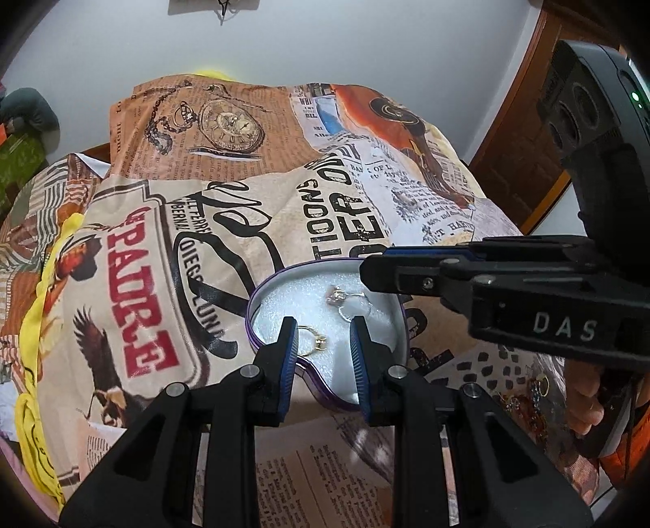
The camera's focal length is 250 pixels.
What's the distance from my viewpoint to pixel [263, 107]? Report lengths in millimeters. 461 millimeters
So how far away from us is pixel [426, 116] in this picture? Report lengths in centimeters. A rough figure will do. 144 centimeters
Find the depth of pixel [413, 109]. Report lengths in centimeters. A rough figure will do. 137 centimeters
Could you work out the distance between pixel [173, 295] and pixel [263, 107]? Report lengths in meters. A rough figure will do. 0.48 meters
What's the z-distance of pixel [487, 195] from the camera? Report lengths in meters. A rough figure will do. 1.73 meters
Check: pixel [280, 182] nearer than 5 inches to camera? No
